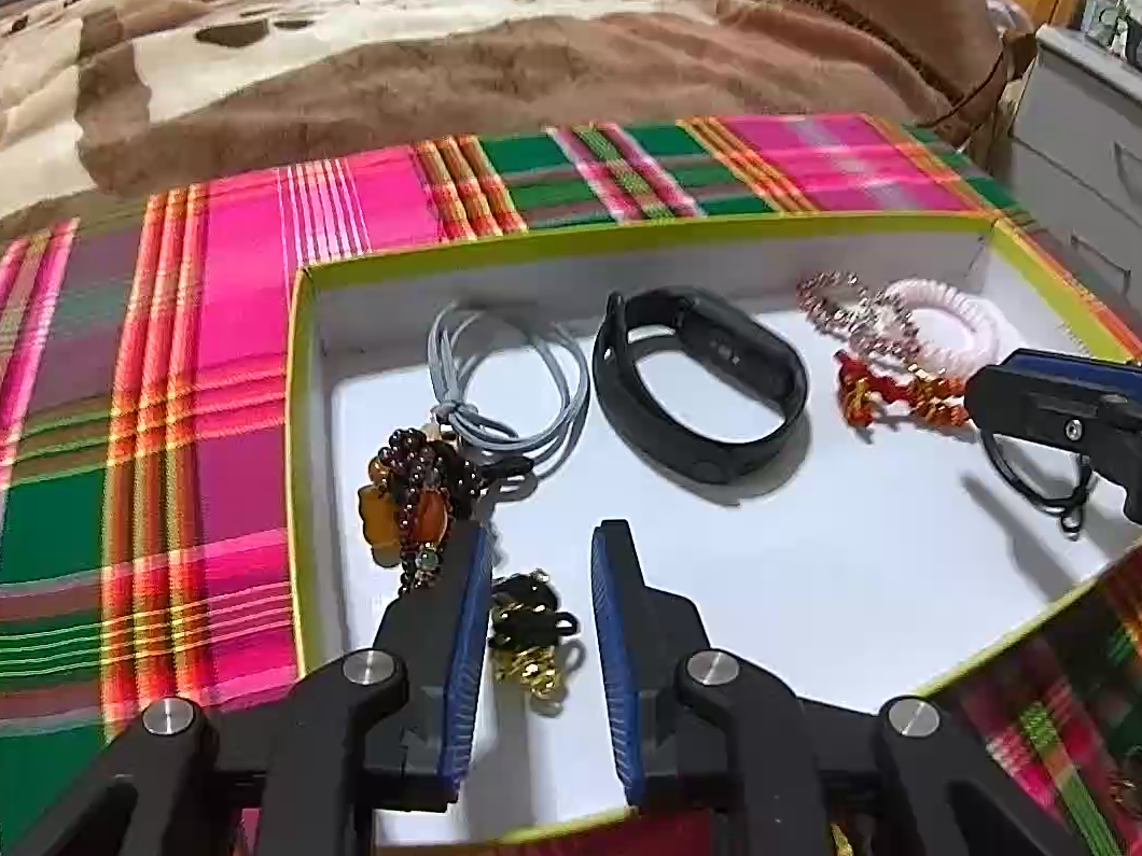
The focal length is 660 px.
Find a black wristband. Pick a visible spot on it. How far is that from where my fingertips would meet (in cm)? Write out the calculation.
Where the fingertips would meet: at (546, 540), depth: about 13.1 cm
Black wristband: at (713, 332), depth: about 19.6 cm
Ahead = object depth - fingertip depth = 19.6 - 13.1 = 6.5 cm
Right of the fingertips: about 5.1 cm
Down from the fingertips: about -4.6 cm
Straight-line distance = sqrt(ahead^2 + right^2 + down^2) = sqrt(6.5^2 + 5.1^2 + (-4.6)^2) = 9.5 cm
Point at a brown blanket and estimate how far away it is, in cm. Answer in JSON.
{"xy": [348, 11], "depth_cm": 61.1}
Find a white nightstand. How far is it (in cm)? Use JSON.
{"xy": [1102, 191], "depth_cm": 61.2}
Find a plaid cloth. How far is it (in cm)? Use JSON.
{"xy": [67, 550], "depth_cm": 14.0}
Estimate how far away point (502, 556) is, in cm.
15.5
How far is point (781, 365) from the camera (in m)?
0.186
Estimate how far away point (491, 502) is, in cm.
16.5
